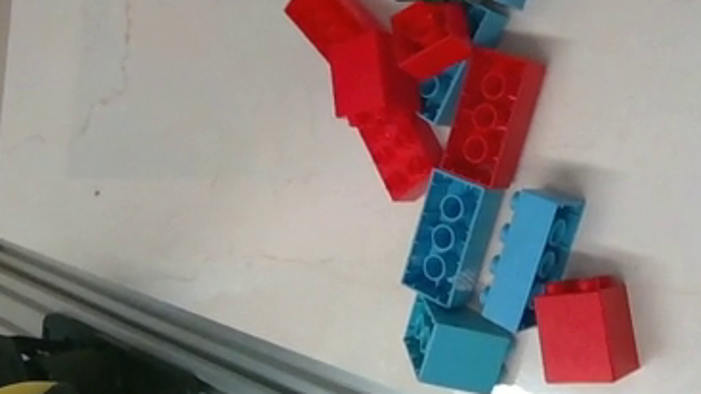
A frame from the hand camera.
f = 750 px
Operator: If a marble started at the light blue lego at (537, 238) and rolled straight toward the right edge of the photo, would it cross the photo's centre line?
(A) no
(B) yes
Robot: A
Operator: If this picture were projected onto a screen, which side would the red lego at (503, 83) be on for the audience in front: right or left?
(A) right
(B) left
Robot: A
Operator: Reading the photo as a north-up map, which of the light blue lego at (537, 238) or the red lego at (503, 83) would you reach first when walking in from its northern edge?
(A) the light blue lego
(B) the red lego
Robot: B
